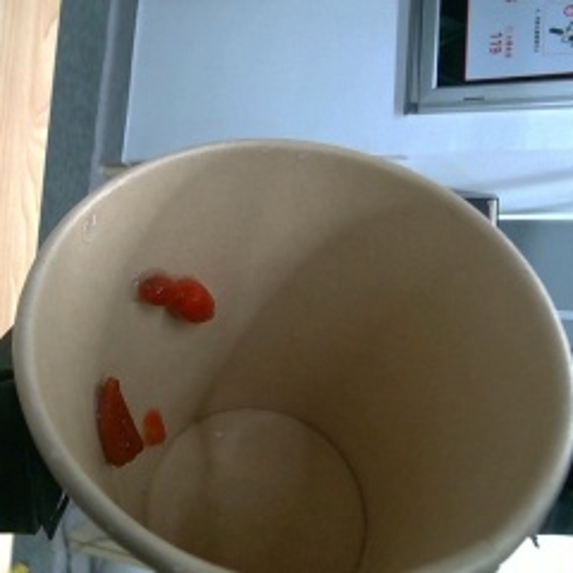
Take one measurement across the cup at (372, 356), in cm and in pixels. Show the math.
True size ~ 7.4 cm
Opposite edges: (15, 356), (571, 356)
Apparent size = 571 - 15 = 556 px
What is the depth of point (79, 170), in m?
1.547
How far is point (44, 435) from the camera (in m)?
0.061
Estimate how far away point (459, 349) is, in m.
0.089
